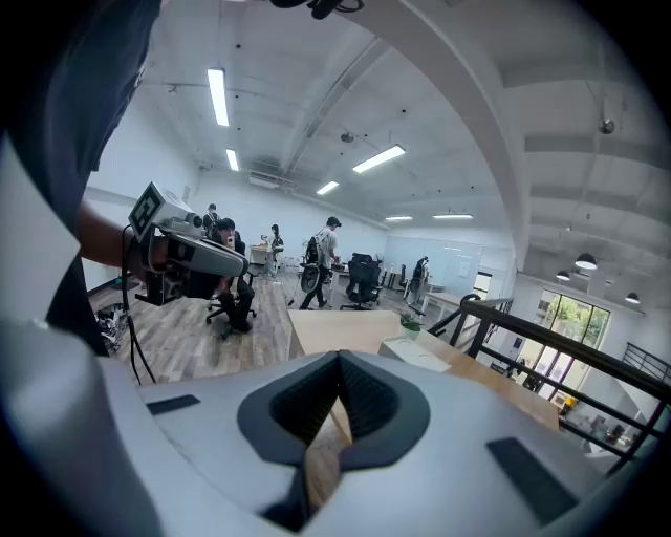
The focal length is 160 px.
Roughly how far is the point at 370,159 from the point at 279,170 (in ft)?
11.236

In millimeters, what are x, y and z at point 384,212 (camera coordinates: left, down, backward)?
(-2036, -2608, -6586)

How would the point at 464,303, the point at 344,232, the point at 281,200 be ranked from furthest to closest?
the point at 344,232, the point at 281,200, the point at 464,303

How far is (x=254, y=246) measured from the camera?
4.756 metres

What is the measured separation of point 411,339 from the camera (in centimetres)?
68.9

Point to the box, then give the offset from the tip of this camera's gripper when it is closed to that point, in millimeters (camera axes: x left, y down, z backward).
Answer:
[418,353], offset (-319, 265, -426)

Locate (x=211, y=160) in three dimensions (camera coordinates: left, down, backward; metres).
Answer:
(3.974, -3.470, -3.561)

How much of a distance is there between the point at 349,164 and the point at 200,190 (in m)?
4.710

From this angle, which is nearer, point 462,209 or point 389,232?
point 462,209

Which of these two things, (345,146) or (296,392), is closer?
(296,392)

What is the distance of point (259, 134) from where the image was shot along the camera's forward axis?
2.755 metres

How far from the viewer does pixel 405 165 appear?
3.476 m

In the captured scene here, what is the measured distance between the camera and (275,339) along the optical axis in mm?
1732

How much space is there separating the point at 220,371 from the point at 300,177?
5.625 meters

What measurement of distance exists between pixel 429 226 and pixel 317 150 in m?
4.723

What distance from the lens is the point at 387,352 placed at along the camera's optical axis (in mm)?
566

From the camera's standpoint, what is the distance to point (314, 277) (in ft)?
9.149

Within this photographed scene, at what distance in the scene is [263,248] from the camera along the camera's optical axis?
4837 mm
